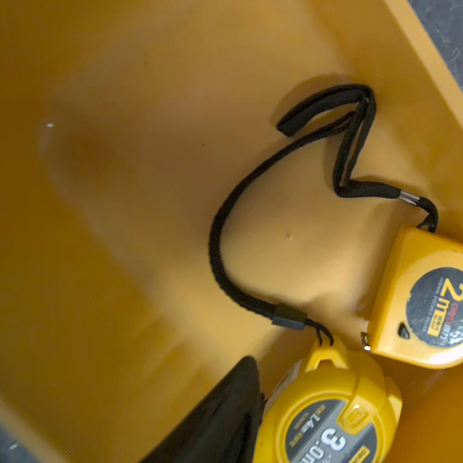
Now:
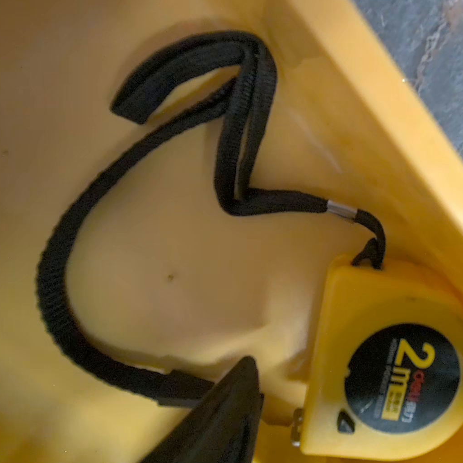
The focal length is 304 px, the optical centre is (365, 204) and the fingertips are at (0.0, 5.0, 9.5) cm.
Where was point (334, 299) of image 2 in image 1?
[405, 248]
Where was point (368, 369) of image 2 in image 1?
[422, 296]
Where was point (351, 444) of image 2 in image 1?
[406, 348]
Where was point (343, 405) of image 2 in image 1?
[403, 319]
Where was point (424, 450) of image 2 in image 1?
[453, 363]
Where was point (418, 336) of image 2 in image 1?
[457, 278]
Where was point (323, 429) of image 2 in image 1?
[389, 334]
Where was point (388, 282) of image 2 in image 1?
[439, 240]
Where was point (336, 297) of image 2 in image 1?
[406, 247]
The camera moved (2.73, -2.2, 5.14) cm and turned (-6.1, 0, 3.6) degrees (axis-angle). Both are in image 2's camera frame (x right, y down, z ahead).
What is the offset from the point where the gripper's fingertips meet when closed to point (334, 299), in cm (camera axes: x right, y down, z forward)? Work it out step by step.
Same point in image 1: (405, 248)
Lens distortion: small
Without the rotation = (405, 248) rotated by (6.1, 0, -3.6) degrees = (406, 213)
Disparity in y = 213 − 299 = -86 px
Pixels from centre = 213 − 204 = 9 px
Depth = (focal length × move down − pixels from centre × move ahead) / disparity = (304 × (-2.2) − 9 × 5.14) / (-86) = (-668.8 − 46.26) / (-86) = -715.06 / (-86) = 8.3 cm
Right of the camera ≈ -0.9 cm
Down from the camera ≈ 2.4 cm
Offset = (right, down, depth) − fingertips = (-0.9, 2.4, 8.3) − (0.0, 5.0, 9.5) = (-0.9, -2.6, -1.2) cm
If I closed now, would that point be between the fingertips? no
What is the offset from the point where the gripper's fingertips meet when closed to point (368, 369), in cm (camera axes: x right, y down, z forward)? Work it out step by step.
Same point in image 1: (422, 296)
Lens distortion: small
Without the rotation = (422, 296) rotated by (6.1, 0, -3.6) degrees = (425, 258)
Disparity in y = 258 − 369 = -111 px
Pixels from centre = 258 − 204 = 54 px
Depth = (focal length × move down − pixels from centre × move ahead) / disparity = (304 × (-2.2) − 54 × 5.14) / (-111) = (-668.8 − 277.56) / (-111) = -946.36 / (-111) = 8.5 cm
Right of the camera ≈ 0.1 cm
Down from the camera ≈ 4.3 cm
Offset = (right, down, depth) − fingertips = (0.1, 4.3, 8.5) − (0.0, 5.0, 9.5) = (0.1, -0.7, -1.0) cm
If I closed now, would that point be between the fingertips? maybe
